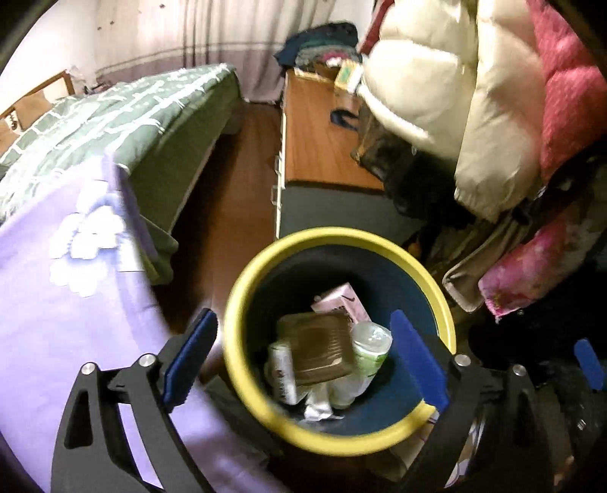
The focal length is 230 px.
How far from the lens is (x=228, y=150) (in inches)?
64.24

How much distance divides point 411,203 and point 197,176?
0.995 meters

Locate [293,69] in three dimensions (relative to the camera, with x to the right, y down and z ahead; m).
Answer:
(-0.065, -1.489, 1.503)

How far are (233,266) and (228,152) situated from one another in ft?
3.381

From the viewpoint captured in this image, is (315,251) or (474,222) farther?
(474,222)

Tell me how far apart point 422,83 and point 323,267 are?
26.0 cm

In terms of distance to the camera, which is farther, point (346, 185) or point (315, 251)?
point (346, 185)

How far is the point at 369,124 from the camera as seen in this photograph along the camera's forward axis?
0.516m

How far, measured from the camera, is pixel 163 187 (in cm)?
72.0

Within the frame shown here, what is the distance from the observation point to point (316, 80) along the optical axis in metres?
1.269

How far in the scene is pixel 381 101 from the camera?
0.903 feet

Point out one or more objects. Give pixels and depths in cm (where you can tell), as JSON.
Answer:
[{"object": "pink carton", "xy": [341, 303], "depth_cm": 28.0}, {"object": "purple-covered desk", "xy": [45, 322]}, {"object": "green-topped can", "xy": [370, 343], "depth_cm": 22.8}]

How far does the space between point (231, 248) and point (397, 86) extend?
1.016m

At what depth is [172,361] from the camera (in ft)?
0.221

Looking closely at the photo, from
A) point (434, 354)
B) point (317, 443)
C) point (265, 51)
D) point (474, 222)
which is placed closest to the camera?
point (434, 354)

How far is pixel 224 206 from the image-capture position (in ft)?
4.156

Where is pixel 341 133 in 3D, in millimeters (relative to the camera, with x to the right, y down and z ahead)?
(137, -394, 716)

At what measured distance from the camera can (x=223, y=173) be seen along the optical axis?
4.747 ft
